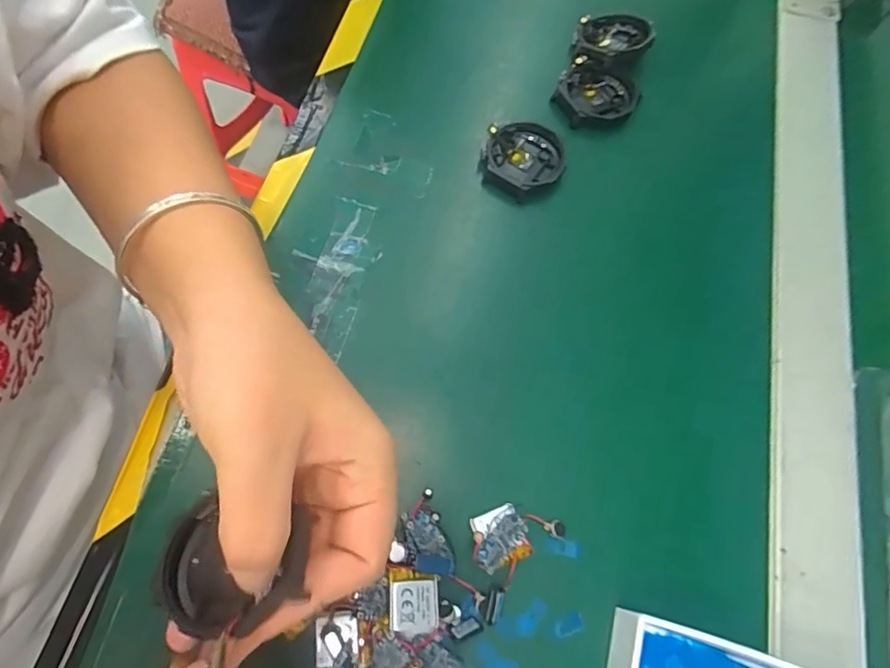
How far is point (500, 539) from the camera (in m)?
0.226
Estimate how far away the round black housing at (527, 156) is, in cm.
31.8
